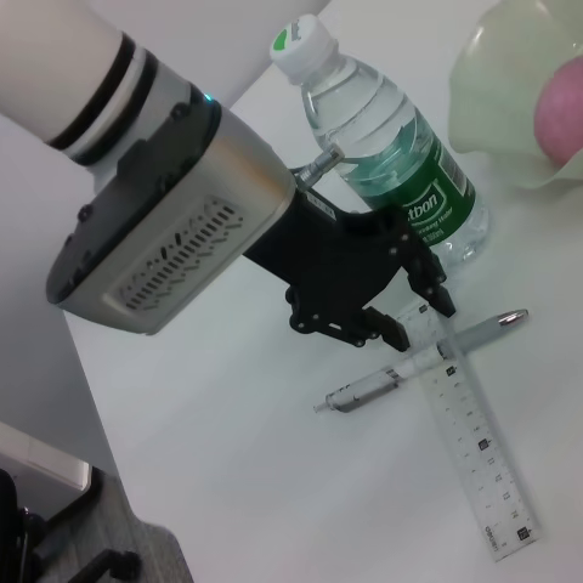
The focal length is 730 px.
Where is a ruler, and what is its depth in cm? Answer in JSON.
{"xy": [452, 389], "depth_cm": 42.2}
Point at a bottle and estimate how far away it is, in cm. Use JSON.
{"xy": [396, 163], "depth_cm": 41.7}
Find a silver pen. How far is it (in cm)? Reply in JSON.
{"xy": [357, 394], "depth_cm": 45.2}
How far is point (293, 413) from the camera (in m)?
0.489
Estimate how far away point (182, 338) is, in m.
0.622
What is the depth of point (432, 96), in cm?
60.9
